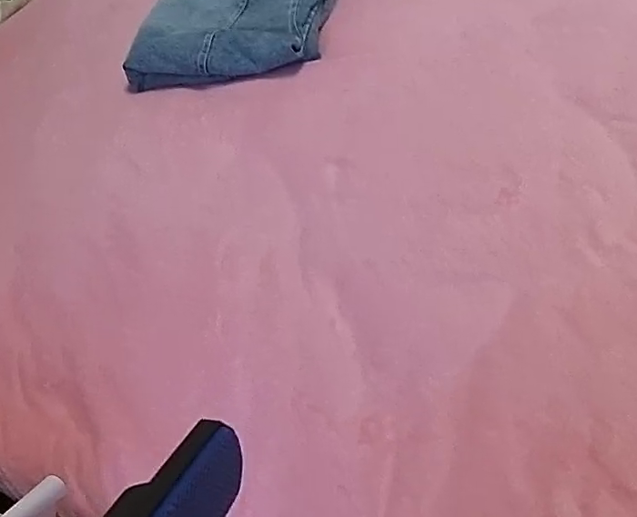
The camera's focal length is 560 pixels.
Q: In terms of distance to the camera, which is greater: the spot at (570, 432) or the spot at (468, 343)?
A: spot at (468, 343)
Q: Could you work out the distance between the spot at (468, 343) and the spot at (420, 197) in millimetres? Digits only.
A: 140
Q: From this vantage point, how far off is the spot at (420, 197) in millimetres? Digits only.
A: 472
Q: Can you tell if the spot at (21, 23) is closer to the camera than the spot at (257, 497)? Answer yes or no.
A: No
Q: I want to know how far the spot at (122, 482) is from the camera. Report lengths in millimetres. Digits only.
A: 403
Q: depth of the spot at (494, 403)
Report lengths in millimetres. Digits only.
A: 363
